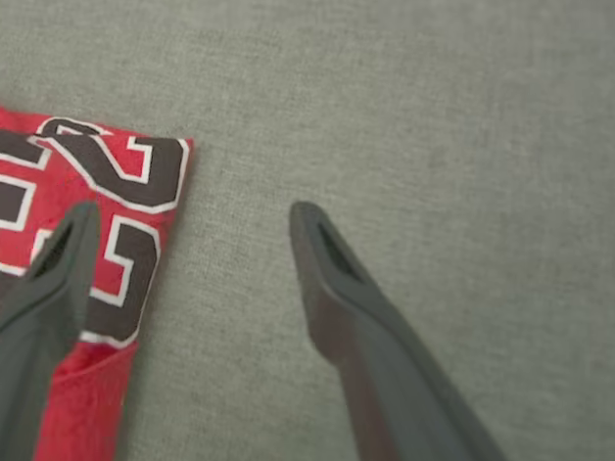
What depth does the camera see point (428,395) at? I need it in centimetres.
~7.3 centimetres.
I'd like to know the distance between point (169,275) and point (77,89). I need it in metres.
~0.101 metres.
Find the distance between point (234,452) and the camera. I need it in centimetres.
~17.6 centimetres.
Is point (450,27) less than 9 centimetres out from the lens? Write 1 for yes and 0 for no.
0
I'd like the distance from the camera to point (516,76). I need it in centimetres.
~21.7 centimetres.
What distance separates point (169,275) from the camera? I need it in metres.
~0.187 metres.
